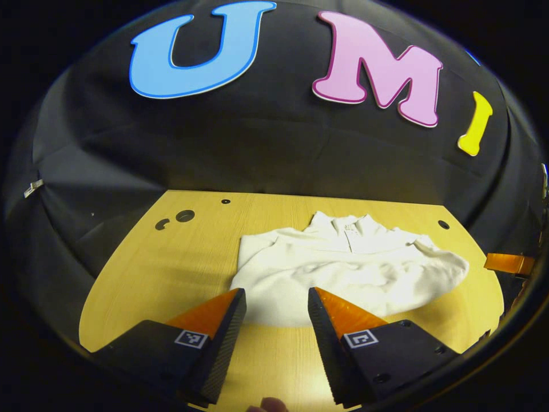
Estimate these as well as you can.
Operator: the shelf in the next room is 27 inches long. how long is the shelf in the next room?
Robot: 27 inches
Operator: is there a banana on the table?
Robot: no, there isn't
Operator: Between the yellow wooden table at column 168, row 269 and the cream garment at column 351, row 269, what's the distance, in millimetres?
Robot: 372 millimeters
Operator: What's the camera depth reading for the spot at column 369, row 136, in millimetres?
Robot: 366 millimeters
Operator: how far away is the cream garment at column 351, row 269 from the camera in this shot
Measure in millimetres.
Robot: 313 millimeters
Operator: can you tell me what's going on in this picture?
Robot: a black and orange two-fingered gripper is held over a light wooden table with a white garment laid on it, and colorful letters hang on a black cloth behind.
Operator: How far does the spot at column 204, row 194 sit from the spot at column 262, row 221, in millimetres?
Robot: 234 millimeters
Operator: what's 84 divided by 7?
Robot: 12
